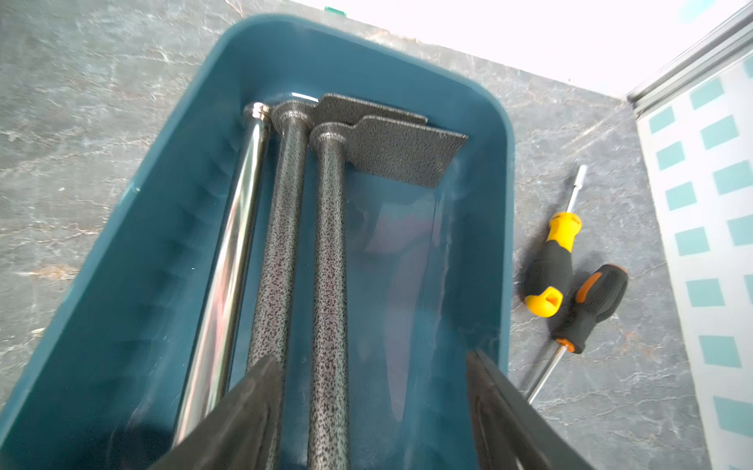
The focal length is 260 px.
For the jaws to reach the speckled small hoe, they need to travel 0.2 centimetres to the right, 5.4 centimetres up and 17.6 centimetres forward.
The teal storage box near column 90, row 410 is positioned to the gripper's left.
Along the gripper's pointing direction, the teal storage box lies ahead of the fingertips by 3.0 centimetres.
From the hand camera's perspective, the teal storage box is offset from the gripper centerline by 7.0 centimetres down.
